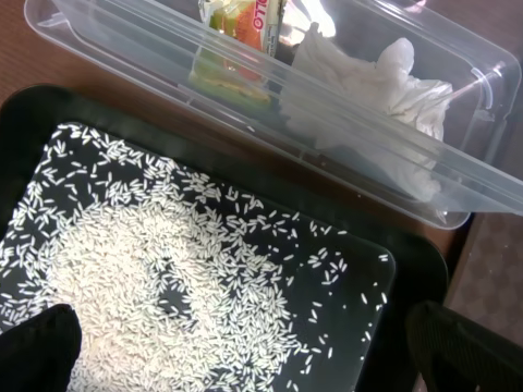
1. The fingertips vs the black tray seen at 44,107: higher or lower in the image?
lower
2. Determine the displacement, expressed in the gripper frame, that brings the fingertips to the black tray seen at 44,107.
11.7 centimeters left, 2.8 centimeters up and 14.1 centimeters forward
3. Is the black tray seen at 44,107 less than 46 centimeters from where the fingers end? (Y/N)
Y
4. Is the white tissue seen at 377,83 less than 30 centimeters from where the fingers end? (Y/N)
Y
